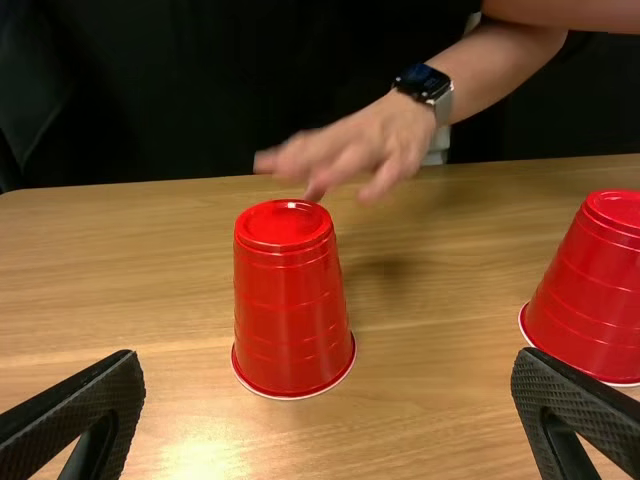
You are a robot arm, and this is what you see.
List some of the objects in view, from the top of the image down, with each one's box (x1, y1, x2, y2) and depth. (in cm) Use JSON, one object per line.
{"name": "black smartwatch", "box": [393, 64, 454, 126], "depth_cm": 33.8}
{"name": "red plastic cup", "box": [519, 191, 640, 386], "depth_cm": 27.8}
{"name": "red plastic cup", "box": [232, 199, 356, 399], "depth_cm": 25.1}

